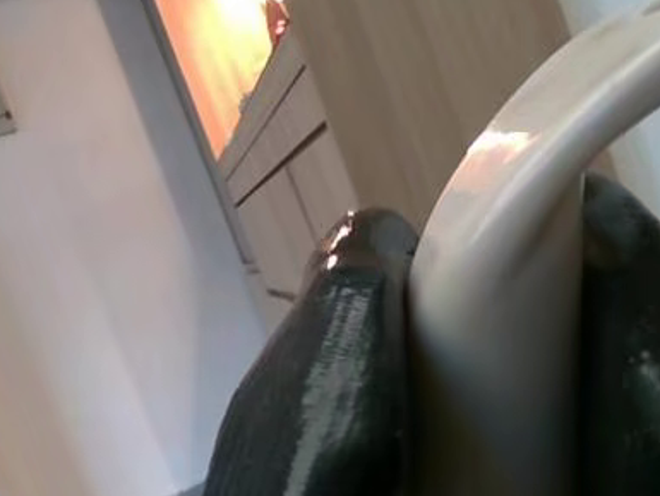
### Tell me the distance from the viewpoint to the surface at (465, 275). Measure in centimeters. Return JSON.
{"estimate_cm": 6.5}

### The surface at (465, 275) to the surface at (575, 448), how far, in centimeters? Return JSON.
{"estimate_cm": 2.4}

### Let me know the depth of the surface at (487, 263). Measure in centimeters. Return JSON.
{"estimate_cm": 6.3}

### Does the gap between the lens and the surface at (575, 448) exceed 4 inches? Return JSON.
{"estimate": false}

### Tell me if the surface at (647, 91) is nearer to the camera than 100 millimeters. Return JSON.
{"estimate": true}

